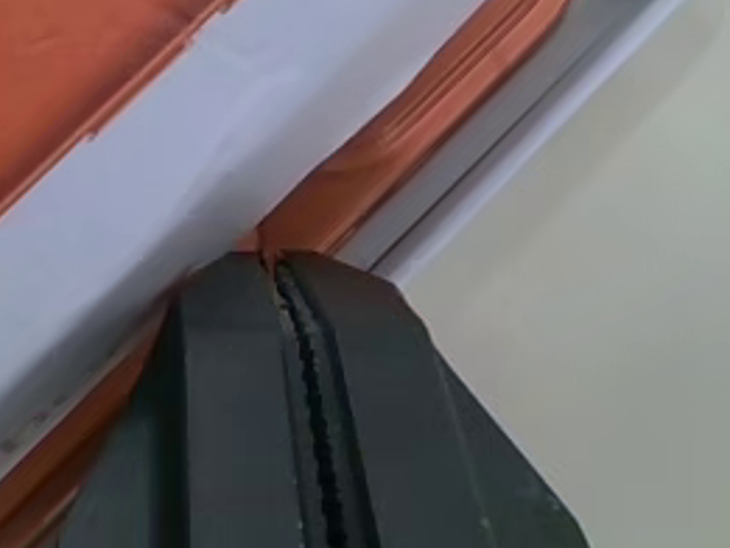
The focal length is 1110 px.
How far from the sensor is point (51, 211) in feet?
0.259

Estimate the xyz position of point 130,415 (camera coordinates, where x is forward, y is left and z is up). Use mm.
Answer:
(72, 15, -9)

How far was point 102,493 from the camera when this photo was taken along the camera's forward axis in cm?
6.6

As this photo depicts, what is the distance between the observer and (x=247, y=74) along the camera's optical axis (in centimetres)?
8.3

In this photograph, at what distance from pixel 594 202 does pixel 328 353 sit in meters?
0.079

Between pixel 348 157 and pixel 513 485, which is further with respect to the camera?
pixel 348 157

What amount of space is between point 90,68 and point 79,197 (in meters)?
0.010

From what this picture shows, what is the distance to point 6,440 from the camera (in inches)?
3.24

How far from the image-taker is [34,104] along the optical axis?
81 millimetres

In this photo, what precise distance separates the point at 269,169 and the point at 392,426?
2.6 centimetres

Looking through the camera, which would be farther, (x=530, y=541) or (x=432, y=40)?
(x=432, y=40)

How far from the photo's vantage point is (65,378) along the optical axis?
0.272 feet

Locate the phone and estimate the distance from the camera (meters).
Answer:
[485,90], 0.117 meters

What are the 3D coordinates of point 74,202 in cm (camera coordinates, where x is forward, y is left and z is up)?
(7.9, 2.1, 0.5)

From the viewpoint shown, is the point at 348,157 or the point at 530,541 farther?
the point at 348,157

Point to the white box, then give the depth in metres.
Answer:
[630, 23], 0.129 metres

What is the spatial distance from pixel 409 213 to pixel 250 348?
0.149 ft

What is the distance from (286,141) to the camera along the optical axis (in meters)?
0.086

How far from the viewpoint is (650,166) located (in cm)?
15.0
